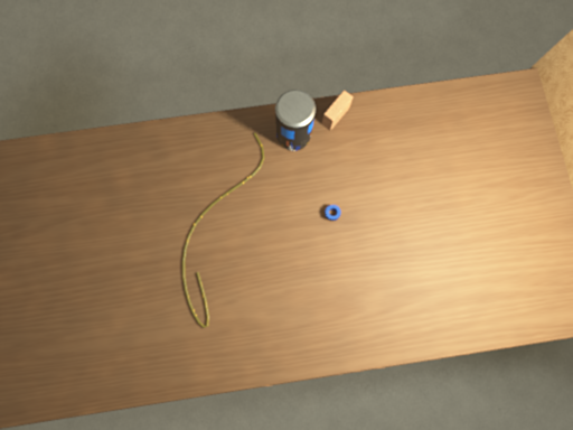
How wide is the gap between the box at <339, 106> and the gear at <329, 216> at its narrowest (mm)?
149 mm
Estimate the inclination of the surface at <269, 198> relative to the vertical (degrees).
90 degrees
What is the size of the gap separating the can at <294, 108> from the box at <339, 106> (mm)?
26 mm
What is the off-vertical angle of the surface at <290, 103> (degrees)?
90 degrees
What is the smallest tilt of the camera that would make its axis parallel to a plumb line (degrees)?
11 degrees
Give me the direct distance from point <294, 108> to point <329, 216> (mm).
204 mm
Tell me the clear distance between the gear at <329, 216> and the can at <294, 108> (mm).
122 mm
